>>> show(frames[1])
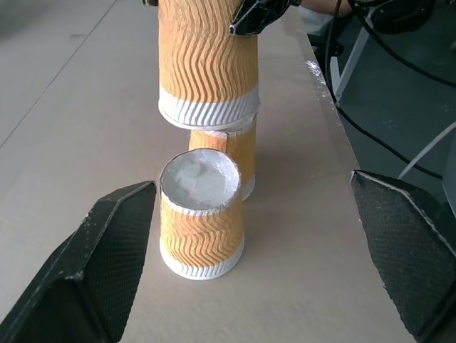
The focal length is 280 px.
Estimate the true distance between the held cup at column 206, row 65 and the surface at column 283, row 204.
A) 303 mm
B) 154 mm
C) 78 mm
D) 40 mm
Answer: B
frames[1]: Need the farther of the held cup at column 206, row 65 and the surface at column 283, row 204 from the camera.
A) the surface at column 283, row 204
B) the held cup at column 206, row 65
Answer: A
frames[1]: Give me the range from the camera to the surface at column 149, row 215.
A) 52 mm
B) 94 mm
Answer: B
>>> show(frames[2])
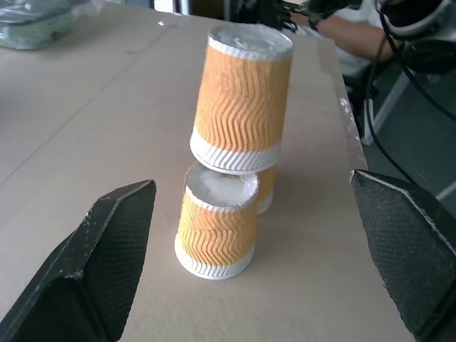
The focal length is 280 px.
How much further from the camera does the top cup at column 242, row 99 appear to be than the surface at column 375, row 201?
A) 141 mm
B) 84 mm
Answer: B
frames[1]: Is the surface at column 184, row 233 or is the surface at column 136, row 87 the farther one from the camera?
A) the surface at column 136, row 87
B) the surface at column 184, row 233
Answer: A
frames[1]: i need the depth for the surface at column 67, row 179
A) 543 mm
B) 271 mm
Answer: B
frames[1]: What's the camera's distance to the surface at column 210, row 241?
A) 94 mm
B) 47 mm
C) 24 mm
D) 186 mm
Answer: D
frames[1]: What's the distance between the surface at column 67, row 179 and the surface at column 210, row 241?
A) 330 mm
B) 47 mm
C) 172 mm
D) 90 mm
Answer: C
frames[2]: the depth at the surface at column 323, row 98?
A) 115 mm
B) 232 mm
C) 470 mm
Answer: C
